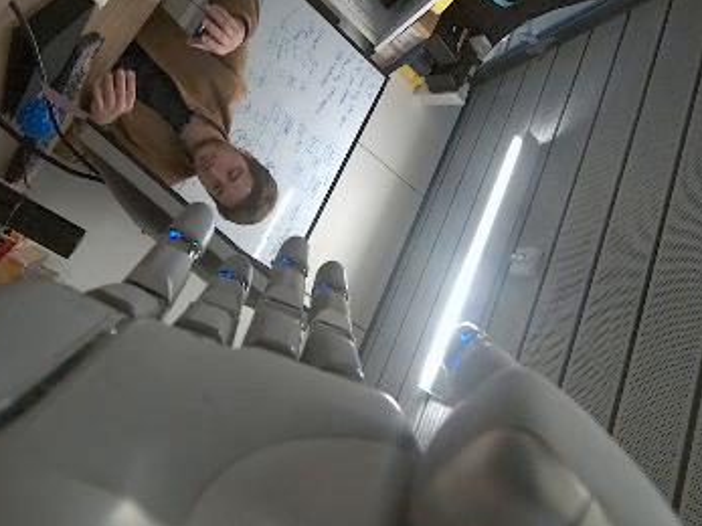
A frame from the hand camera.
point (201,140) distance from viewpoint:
4.6 ft
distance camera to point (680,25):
5.7 ft
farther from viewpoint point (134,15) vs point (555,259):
Point (555,259)
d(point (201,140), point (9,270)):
2.0 ft
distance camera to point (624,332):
4.6 ft
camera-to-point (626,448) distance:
4.2 ft
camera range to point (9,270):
3.9 ft
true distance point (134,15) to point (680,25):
6.5 ft
